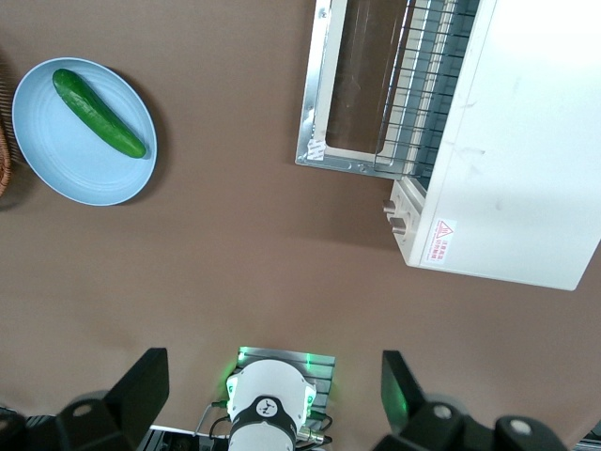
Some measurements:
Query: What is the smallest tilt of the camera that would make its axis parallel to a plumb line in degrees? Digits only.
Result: 22
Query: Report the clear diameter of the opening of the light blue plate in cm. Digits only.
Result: 20.8
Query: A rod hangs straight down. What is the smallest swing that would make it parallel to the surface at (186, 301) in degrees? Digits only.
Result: 90
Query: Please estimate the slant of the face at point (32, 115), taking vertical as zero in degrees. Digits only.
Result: 64
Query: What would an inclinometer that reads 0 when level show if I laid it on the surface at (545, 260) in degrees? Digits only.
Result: 1
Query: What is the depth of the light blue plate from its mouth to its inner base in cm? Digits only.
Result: 2.0
